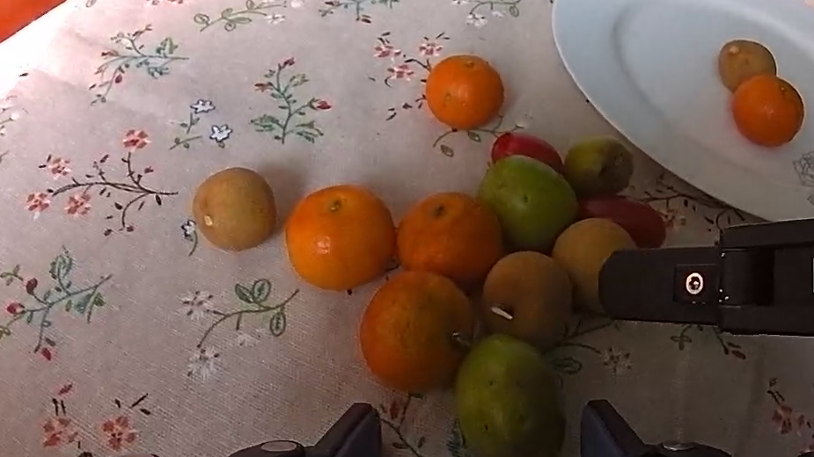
Q1. Suppose the image were accidentally flipped top-to-bottom. On which side of centre would the white plate @ x=599, y=22 then be, right or left?
A. right B. left
A1. A.

Q2. Which is nearer to bumping into the top border of the picture: the brown round fruit @ x=528, y=298 or the green mango?
A. the green mango B. the brown round fruit
A2. B.

Q3. Towing the green mango and the single orange @ x=464, y=90 away from the lens together, is the single orange @ x=464, y=90 the trailing one?
A. yes B. no
A3. B.

Q4. Sorting items by how far they are from the camera, farthest first, does the single orange @ x=464, y=90 come after the green mango?
A. no B. yes
A4. A.

Q5. If the photo is cropped starting at the upper edge, would the single orange @ x=464, y=90 be removed before the green mango?
A. yes B. no
A5. A.

